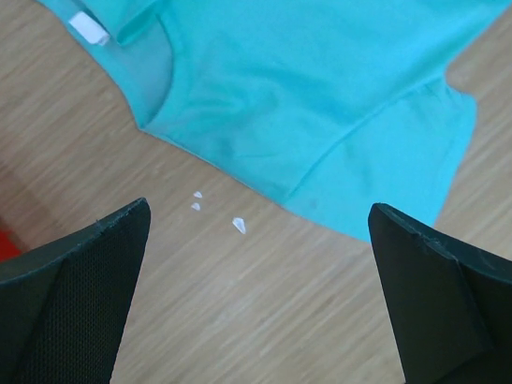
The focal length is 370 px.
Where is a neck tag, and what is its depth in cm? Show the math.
Position in the image: (87, 27)
Edges: (75, 14), (104, 43)
Span in pixels = sqrt((104 - 75)**2 + (43 - 14)**2) = 41 px
Real span ~ 3.1 cm
Depth = focal length * real span / span in pixels = 370 * 3.1 / 41 = 28.0 cm
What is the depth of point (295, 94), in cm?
31.5
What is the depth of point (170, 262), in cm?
32.2
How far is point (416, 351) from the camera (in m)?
0.105
